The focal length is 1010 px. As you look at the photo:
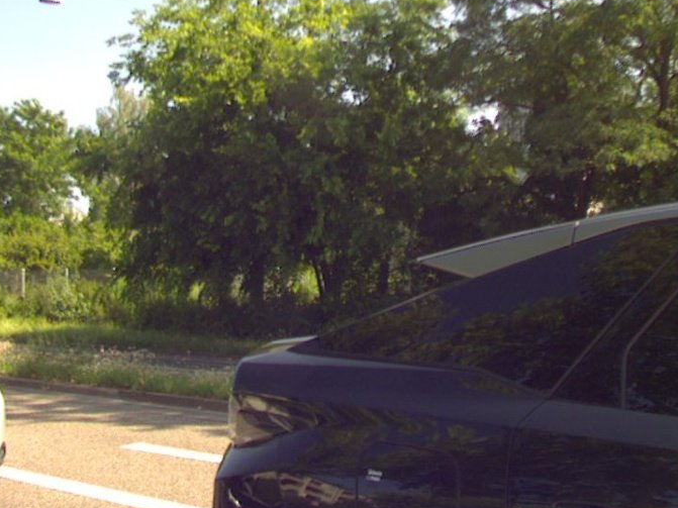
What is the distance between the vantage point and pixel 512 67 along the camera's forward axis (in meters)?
18.8

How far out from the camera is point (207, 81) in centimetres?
2090

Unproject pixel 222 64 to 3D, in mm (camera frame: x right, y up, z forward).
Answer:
(-2603, 4100, 22232)

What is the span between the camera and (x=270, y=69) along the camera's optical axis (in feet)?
72.4

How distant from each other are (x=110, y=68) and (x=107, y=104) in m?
47.6

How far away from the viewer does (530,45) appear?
18.5 meters

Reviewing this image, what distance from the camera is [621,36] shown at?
18963 mm

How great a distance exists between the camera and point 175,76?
23.5m

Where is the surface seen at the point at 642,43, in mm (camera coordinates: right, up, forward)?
(6136, 4182, 21470)

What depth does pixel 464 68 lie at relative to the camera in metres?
21.3

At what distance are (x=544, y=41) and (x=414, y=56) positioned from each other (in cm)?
509

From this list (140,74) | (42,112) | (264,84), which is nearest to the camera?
(264,84)

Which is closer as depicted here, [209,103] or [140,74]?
[209,103]

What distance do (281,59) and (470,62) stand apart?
3981 millimetres

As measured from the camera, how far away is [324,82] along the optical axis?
68.9ft

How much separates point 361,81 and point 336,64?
0.85 meters

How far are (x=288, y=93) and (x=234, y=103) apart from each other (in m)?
1.22

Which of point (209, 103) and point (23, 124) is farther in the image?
point (23, 124)

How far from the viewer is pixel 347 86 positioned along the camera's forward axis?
76.0 ft

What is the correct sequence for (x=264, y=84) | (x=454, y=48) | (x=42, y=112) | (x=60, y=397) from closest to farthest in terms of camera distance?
(x=60, y=397), (x=454, y=48), (x=264, y=84), (x=42, y=112)

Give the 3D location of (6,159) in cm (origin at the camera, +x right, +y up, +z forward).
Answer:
(-2007, 558, 5908)

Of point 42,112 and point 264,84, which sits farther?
point 42,112

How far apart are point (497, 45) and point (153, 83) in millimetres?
10325
